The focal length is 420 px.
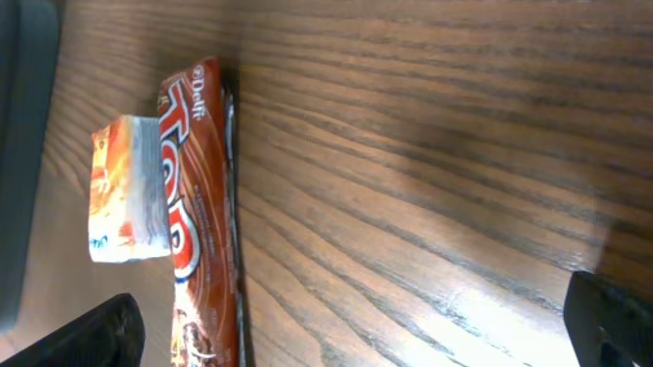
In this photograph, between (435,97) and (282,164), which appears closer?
(435,97)

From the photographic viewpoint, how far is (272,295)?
18.1 cm

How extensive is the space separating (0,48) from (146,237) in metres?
0.238

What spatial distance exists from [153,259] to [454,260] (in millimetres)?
185

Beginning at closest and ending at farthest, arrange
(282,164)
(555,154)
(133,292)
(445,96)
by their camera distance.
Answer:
(555,154) < (445,96) < (282,164) < (133,292)

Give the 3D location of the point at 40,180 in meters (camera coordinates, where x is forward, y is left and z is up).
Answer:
(0.384, 0.256, 0.003)

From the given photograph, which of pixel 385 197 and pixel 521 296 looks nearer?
pixel 521 296

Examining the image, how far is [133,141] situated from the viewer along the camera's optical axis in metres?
0.214

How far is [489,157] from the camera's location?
0.120 metres

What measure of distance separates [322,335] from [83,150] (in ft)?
0.838

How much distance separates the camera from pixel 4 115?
345 millimetres

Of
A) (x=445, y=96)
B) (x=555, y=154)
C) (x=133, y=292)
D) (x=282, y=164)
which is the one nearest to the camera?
(x=555, y=154)

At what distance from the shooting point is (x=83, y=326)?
0.077 metres

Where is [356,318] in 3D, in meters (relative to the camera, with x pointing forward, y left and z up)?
(0.152, -0.011, -0.048)

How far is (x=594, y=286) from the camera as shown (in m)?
0.085

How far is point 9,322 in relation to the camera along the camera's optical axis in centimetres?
41.6

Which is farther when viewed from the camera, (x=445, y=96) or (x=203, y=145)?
(x=203, y=145)

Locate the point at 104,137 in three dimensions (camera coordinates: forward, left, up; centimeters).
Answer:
(23.5, 12.3, 2.6)

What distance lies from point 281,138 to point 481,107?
0.086m

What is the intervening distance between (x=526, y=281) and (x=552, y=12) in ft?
0.241

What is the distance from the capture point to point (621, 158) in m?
0.099

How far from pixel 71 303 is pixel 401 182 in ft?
1.001

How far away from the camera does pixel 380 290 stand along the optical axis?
0.475ft
